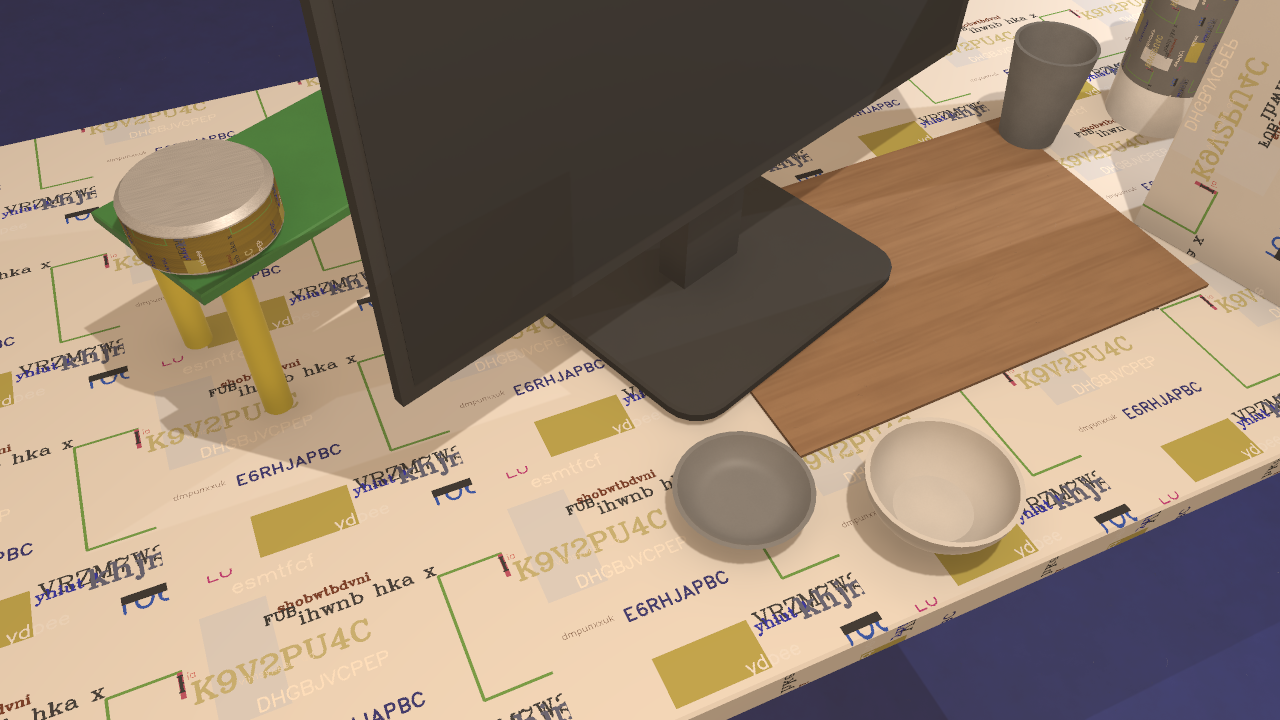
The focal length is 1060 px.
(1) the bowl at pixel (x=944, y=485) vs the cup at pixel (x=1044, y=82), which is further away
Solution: The cup.
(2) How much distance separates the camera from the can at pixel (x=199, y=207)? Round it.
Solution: 0.57 m.
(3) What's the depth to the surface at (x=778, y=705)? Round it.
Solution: 1.28 m.
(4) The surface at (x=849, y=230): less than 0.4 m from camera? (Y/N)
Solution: N.
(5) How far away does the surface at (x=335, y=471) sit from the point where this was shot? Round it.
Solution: 0.65 m.
